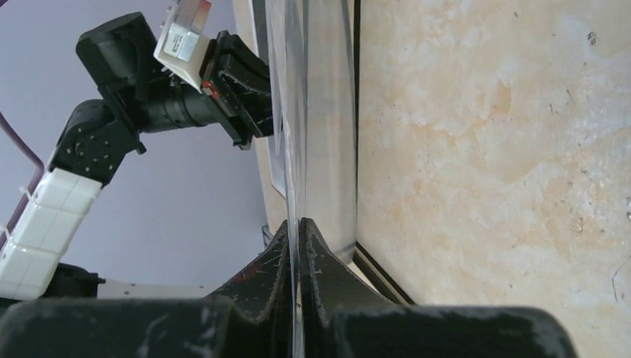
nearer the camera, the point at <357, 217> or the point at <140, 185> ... point at <357, 217>
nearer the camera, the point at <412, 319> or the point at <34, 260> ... point at <412, 319>
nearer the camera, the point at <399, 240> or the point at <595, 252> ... point at <595, 252>
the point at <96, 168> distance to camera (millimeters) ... 389
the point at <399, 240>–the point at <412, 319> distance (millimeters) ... 345
